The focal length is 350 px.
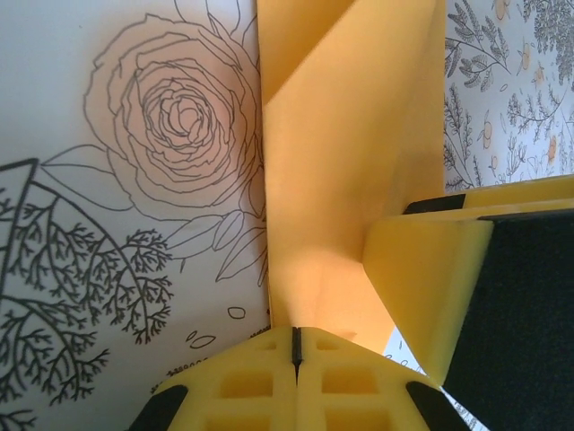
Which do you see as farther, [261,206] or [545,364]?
[261,206]

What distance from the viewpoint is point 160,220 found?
7.1 centimetres

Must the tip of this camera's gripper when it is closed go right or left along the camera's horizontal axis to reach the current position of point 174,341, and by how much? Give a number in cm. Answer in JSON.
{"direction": "left", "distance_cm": 2.7}

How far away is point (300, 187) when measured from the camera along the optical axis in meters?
0.090

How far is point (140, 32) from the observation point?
0.214 ft

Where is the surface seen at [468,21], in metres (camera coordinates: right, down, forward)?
(0.079, -0.086, 0.152)

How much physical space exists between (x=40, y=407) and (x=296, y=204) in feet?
0.214

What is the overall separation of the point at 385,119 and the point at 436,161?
0.145ft

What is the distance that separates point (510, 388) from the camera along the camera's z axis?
65 millimetres

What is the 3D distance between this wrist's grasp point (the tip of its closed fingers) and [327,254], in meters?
0.026

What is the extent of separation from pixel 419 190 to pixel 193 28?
0.328ft

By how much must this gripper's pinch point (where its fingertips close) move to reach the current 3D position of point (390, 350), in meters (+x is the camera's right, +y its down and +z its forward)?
(0.037, 0.018, 0.042)

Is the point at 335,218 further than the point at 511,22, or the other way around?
the point at 511,22

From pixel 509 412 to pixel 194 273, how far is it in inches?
2.69

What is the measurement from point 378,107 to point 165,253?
7.5cm

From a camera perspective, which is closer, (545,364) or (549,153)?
(545,364)

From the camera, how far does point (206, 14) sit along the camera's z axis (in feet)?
0.241

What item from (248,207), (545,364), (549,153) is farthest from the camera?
(549,153)

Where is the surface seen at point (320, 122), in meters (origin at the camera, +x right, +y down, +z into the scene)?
(0.008, -0.024, 0.091)

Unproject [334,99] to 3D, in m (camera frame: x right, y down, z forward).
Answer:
(0.012, -0.031, 0.093)

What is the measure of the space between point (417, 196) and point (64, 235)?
0.384 feet

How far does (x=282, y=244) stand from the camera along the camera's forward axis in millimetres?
90

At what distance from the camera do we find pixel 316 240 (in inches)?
3.79

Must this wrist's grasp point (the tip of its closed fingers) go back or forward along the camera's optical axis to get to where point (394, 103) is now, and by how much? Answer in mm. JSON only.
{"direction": "forward", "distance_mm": 19}

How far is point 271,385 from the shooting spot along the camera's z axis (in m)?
0.067

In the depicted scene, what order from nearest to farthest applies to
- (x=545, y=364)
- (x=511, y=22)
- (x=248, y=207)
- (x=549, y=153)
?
(x=545, y=364) → (x=248, y=207) → (x=511, y=22) → (x=549, y=153)

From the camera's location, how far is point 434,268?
74mm
